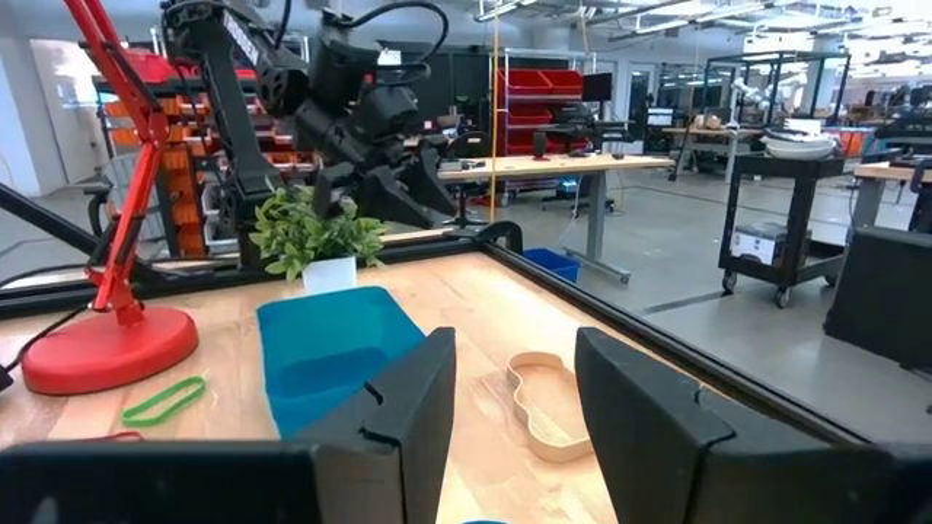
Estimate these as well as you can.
- fingertip-to-bin at 334,350 lateral offset: left: 6 inches
- the bin at 334,350 along-axis offset from the jaw tips: 13 inches
